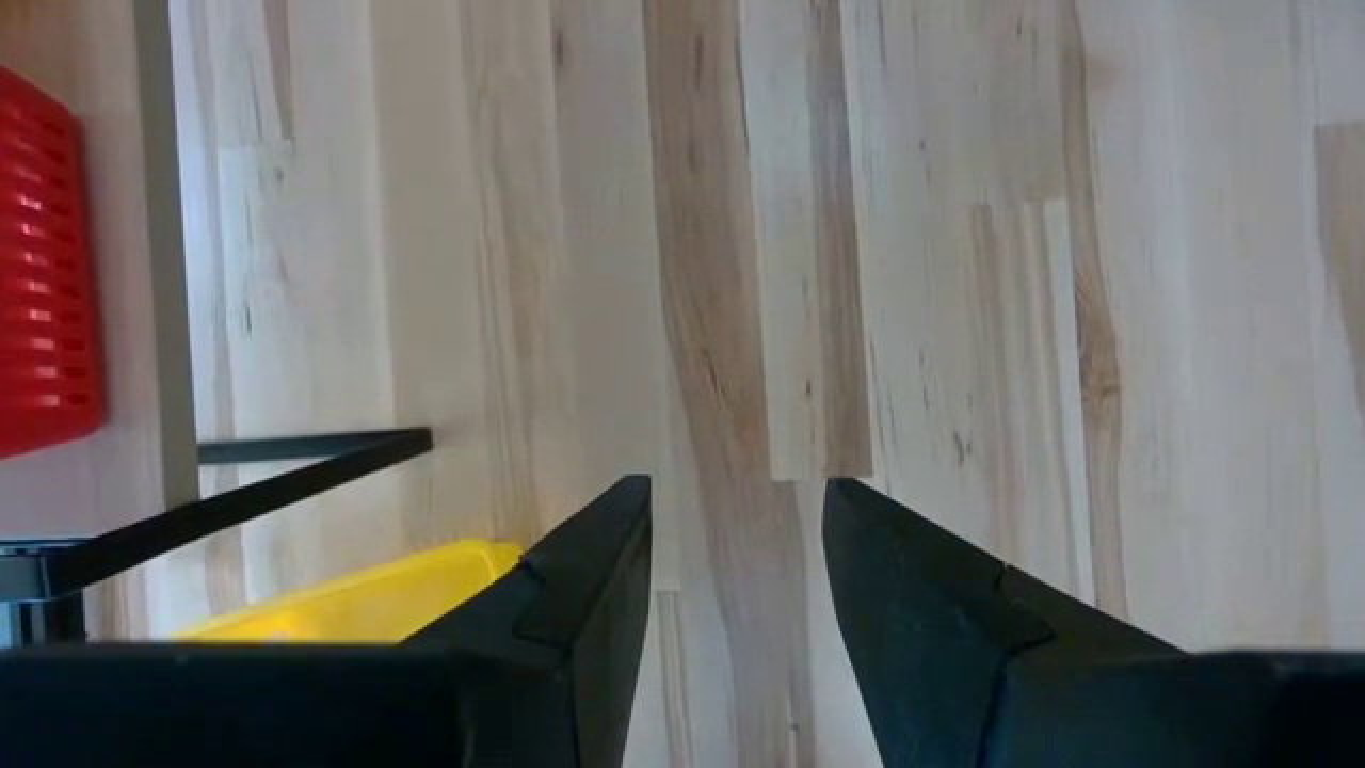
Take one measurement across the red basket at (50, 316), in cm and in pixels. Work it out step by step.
True size ≈ 9.0 cm
Opposite edges: (52, 99), (52, 444)
Size in the image = 444 - 99 = 345 px
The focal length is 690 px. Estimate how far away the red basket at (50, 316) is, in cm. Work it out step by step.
Depth = focal length * true size / size in the image = 690 * 9.0 / 345 = 18.0 cm
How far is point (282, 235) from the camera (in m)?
0.344
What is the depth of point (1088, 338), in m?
0.294
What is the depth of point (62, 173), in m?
0.180
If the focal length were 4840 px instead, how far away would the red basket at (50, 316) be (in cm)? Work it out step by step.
Depth = focal length * true size / size in the image = 4840 * 9.0 / 345 = 126.3 cm
